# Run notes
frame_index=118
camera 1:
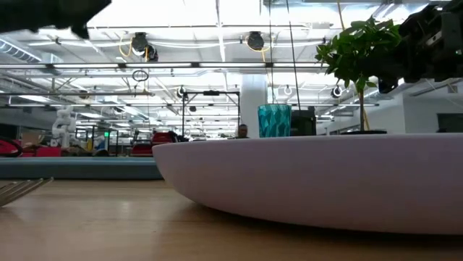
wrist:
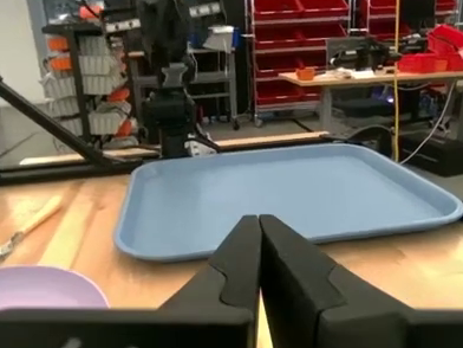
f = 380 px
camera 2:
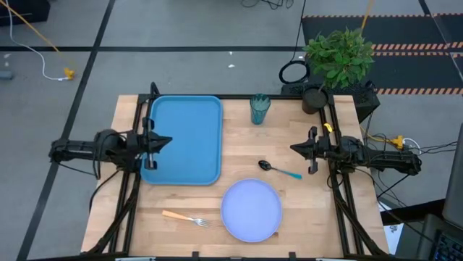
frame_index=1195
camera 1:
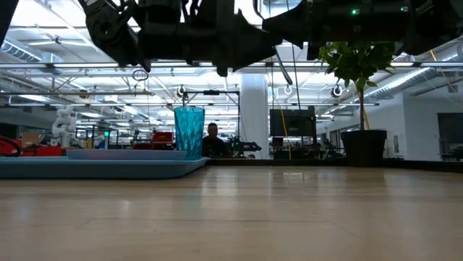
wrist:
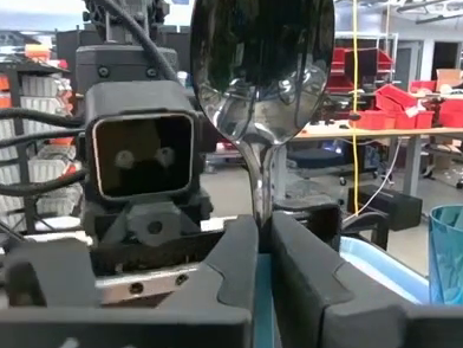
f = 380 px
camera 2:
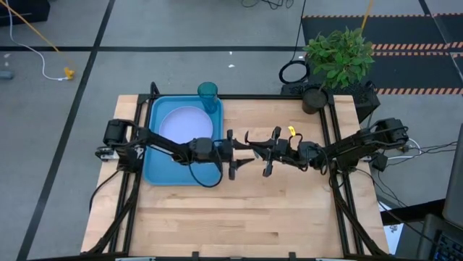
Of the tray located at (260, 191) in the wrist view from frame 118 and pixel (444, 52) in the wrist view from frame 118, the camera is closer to the tray located at (260, 191) in the wrist view from frame 118.
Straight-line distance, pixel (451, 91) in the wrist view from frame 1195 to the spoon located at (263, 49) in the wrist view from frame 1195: 140.8 inches.
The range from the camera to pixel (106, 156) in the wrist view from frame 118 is 28.4 inches.
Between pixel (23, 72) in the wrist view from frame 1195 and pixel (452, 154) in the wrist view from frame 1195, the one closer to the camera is pixel (23, 72) in the wrist view from frame 1195.
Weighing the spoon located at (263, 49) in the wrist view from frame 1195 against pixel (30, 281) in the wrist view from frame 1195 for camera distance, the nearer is the spoon located at (263, 49) in the wrist view from frame 1195.
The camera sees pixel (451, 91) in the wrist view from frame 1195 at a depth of 123.3 inches.
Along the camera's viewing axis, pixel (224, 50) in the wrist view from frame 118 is 150.7 inches out.
